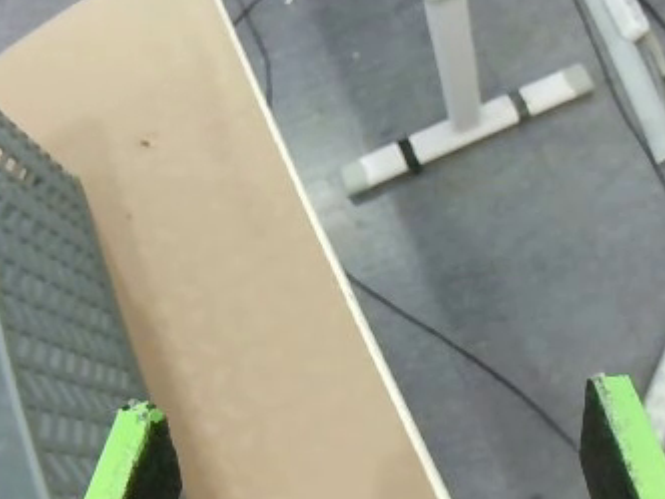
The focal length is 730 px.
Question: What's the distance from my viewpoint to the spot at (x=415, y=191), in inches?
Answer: around 53.1 inches

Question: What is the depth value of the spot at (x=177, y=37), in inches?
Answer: around 17.1 inches

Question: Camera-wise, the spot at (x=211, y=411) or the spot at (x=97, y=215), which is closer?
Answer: the spot at (x=211, y=411)

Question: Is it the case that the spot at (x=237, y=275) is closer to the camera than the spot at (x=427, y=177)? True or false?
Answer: true

